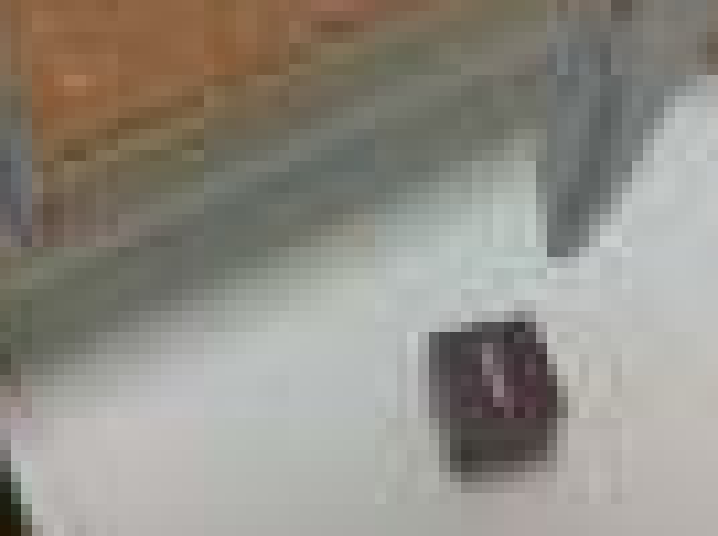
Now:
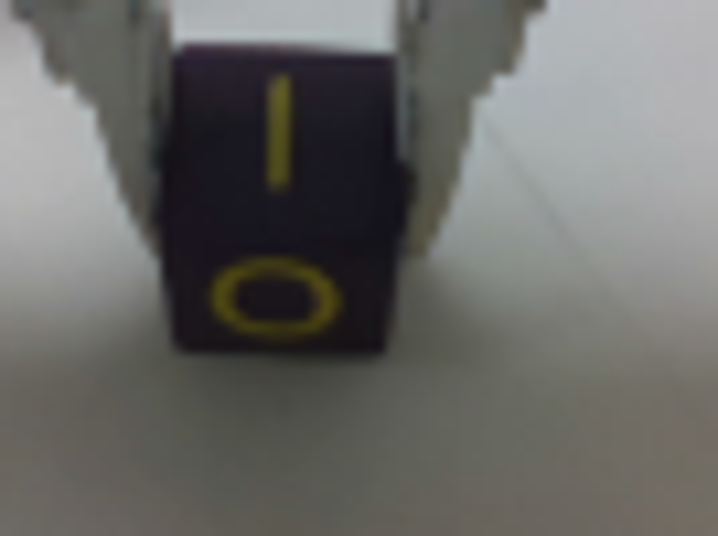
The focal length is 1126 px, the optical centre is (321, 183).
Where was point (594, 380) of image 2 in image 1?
[697, 446]
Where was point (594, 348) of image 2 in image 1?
[696, 429]
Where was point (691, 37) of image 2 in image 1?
out of view
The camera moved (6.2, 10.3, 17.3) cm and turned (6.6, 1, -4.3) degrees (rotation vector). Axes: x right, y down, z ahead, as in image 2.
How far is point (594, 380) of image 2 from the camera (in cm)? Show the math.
In image 1: (697, 446)
Lens distortion: small
With the camera's turn undone = (697, 446) rotated by (-6.6, -1, 4.3) degrees = (662, 613)
Shift in y = 613 - 380 = 233 px
Pixels from centre = 613 - 183 = 430 px
Depth = (focal length · move down - pixels from centre · move ahead) / shift = (1126 · 10.3 - 430 · 17.3) / 233 = (11597.8 - 7439) / 233 = 4158.8 / 233 = 17.8 cm
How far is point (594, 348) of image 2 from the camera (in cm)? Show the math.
In image 1: (696, 429)
Lens distortion: small
With the camera's turn undone = (696, 429) rotated by (-6.6, -1, 4.3) degrees = (662, 595)
Shift in y = 595 - 348 = 247 px
Pixels from centre = 595 - 183 = 412 px
Depth = (focal length · move down - pixels from centre · move ahead) / shift = (1126 · 10.3 - 412 · 17.3) / 247 = (11597.8 - 7127.6) / 247 = 4470.2 / 247 = 18.1 cm
